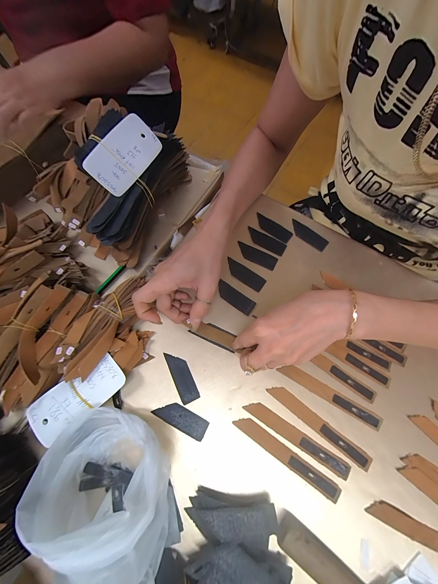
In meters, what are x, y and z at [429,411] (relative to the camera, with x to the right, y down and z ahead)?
(0.251, 0.141, 0.264)

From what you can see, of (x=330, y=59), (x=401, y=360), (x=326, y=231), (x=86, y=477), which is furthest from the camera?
(x=326, y=231)

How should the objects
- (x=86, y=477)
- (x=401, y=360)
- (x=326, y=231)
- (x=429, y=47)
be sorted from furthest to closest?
(x=326, y=231) → (x=401, y=360) → (x=86, y=477) → (x=429, y=47)

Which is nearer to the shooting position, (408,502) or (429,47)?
(429,47)

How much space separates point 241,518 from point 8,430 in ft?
0.88

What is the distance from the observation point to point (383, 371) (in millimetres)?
278

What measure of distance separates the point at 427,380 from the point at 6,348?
1.606 feet

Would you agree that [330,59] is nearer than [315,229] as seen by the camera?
Yes

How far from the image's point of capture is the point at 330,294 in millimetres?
221

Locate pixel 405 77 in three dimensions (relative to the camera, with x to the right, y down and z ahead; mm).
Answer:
(134, -155, 160)

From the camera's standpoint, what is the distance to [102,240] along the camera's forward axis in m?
0.28

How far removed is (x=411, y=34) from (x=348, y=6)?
0.06 m

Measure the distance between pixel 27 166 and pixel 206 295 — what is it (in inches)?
14.00

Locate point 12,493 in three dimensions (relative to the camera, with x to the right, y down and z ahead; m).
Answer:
(-0.191, 0.186, 0.206)

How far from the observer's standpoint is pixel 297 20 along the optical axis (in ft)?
0.65

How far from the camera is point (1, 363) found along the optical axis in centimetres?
23.0

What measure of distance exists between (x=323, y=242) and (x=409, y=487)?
307 mm

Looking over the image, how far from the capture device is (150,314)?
0.809 feet

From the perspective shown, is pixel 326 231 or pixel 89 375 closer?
pixel 89 375

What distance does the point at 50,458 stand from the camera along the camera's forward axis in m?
0.21

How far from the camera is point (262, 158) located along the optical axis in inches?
12.41

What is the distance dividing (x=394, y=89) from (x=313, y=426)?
32.3 centimetres

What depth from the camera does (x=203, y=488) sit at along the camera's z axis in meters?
0.24
